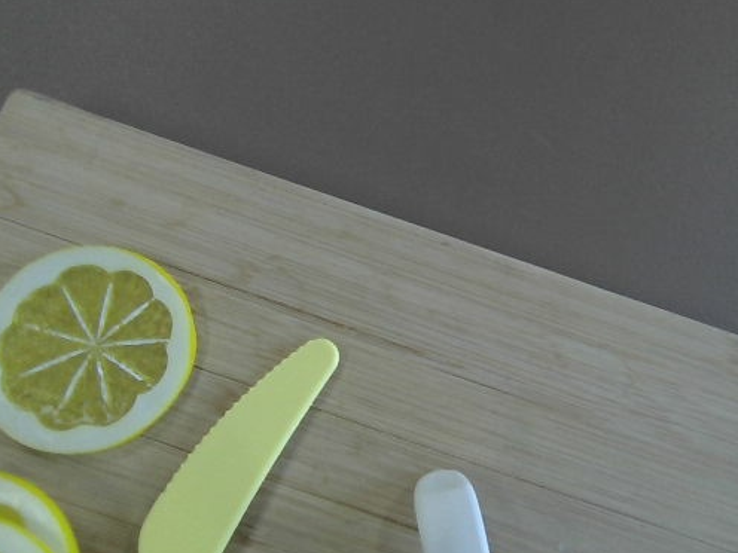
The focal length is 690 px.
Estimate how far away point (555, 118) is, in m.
0.242
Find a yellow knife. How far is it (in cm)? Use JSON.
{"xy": [188, 529], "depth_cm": 17.9}
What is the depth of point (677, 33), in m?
0.255
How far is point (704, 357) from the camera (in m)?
0.213
